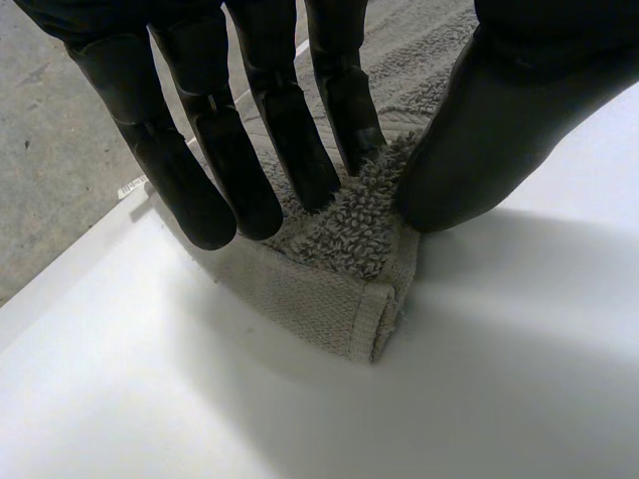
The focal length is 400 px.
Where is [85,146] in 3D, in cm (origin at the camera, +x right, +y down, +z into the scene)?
(-25.4, -10.1, 42.6)

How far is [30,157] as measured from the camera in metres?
0.40

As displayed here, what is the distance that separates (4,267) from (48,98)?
0.581 ft

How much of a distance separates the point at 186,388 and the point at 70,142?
0.39 m

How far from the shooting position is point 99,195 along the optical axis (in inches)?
17.28

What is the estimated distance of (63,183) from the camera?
0.42 meters

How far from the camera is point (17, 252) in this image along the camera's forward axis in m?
0.40

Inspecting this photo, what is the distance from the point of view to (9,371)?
8.60 inches

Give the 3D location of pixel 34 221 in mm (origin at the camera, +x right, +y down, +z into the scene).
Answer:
(-294, -18, 406)

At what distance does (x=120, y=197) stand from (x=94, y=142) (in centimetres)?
6.5

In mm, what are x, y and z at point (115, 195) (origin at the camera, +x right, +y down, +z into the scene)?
(-233, -50, 449)

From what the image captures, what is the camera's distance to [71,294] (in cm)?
26.9

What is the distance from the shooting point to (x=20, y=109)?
1.277ft

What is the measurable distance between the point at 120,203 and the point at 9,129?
11.9 cm

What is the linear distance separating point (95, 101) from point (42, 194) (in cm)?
11.4

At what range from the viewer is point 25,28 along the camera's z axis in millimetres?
385

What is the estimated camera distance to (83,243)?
397 millimetres
